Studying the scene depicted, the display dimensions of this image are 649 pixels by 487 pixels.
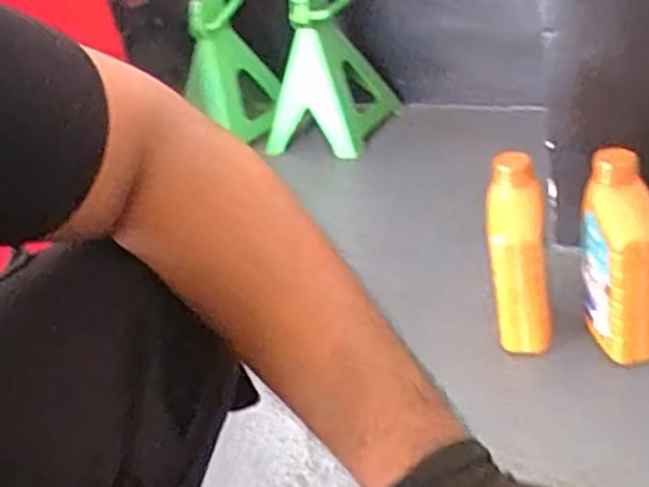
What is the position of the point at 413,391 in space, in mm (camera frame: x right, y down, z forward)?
(41, 69, 341)

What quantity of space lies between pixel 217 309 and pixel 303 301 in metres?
0.05

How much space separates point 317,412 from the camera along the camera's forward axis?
34.6cm

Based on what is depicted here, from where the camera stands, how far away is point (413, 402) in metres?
0.34

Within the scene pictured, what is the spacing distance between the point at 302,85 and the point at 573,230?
734 millimetres

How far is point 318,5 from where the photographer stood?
149.6 cm

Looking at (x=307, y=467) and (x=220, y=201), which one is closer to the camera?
(x=220, y=201)

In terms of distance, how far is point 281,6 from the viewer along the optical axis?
1.55 metres

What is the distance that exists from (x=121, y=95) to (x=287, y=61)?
48.81 inches

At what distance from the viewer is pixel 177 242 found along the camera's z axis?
0.36 metres

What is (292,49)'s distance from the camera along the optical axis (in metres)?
1.55

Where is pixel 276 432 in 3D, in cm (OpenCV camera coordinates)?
(-5.6, 22.1, 85.6)

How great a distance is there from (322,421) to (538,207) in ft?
1.80

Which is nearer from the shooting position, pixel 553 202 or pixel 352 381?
pixel 352 381

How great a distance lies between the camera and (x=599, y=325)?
2.830ft

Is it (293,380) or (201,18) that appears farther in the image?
(201,18)

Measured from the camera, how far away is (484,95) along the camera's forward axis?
162.5cm

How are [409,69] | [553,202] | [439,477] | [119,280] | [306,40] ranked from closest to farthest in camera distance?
[439,477] → [119,280] → [553,202] → [306,40] → [409,69]

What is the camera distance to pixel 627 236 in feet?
2.61

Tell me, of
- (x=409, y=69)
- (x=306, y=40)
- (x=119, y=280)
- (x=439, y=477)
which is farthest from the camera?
(x=409, y=69)

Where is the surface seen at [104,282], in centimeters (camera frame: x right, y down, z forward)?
(-11.2, 2.0, 37.0)

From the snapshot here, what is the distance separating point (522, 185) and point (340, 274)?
1.703 ft

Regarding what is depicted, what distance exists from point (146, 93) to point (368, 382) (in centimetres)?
18.3
